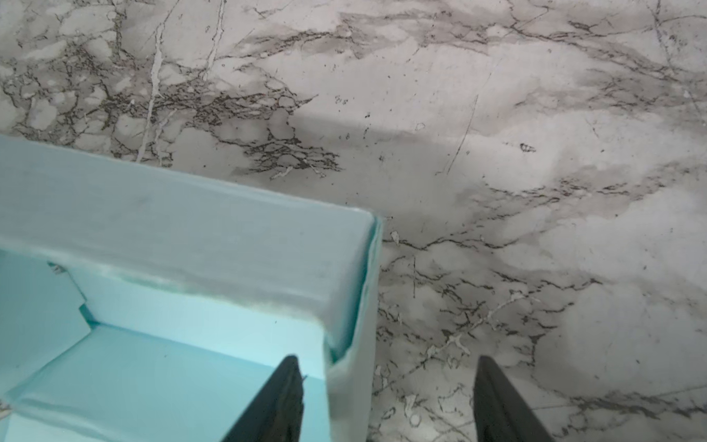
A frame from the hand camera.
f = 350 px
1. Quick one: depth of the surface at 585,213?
about 6.8 in
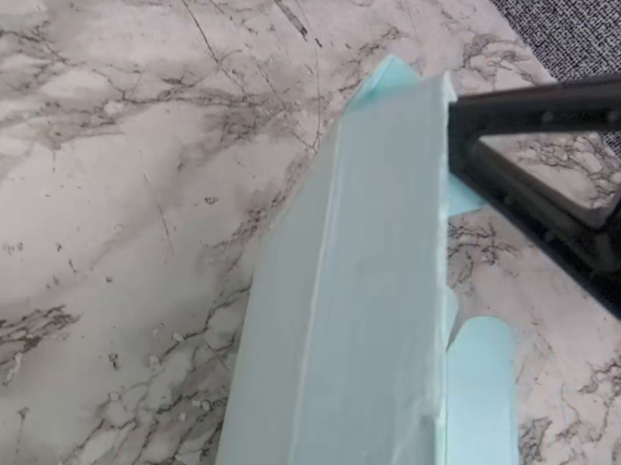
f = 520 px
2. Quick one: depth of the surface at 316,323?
about 6.1 in
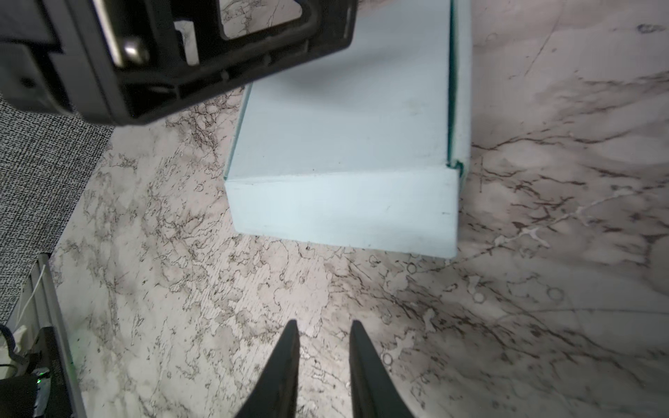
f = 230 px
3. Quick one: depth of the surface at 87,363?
about 10.8 in
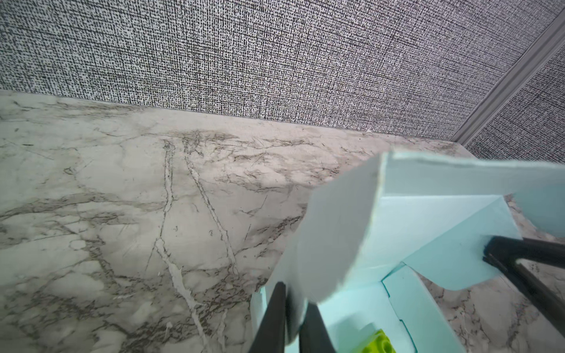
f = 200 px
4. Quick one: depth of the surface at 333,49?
about 15.4 in
